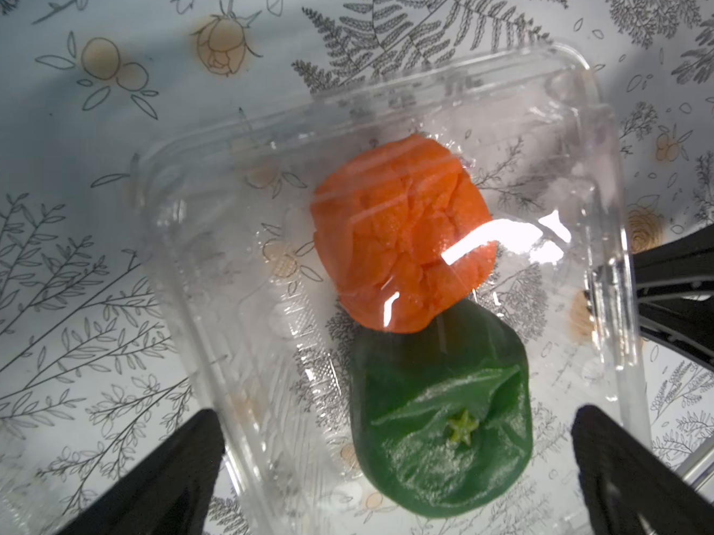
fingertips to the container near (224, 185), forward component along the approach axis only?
0.067 m
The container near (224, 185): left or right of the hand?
Left
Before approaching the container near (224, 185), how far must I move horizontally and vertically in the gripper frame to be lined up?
Left: 0.064 m / up: 0.036 m
